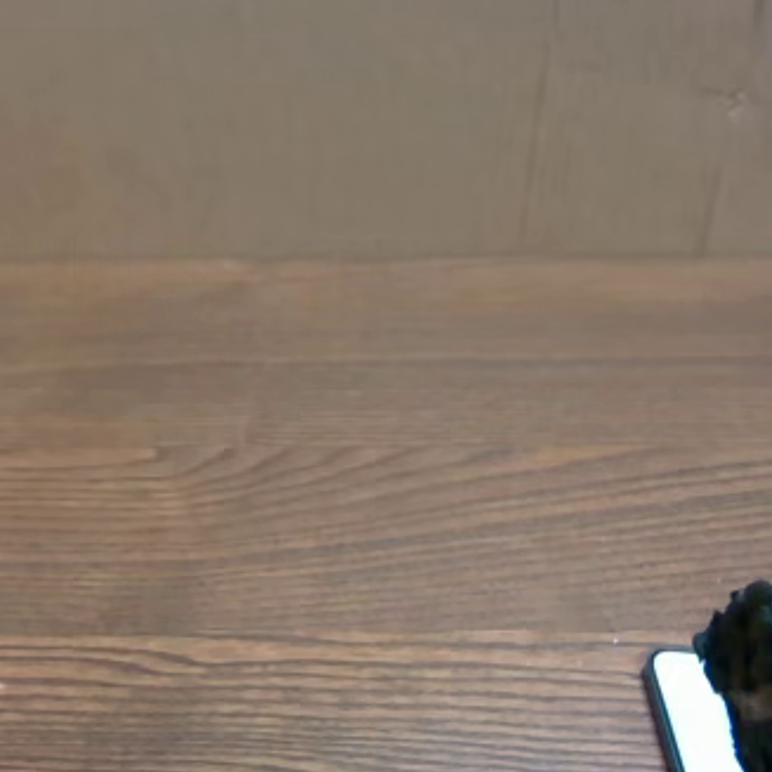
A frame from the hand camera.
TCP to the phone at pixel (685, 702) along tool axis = 11.8 cm
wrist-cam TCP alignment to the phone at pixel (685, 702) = Right 13.6 cm, down 15.4 cm
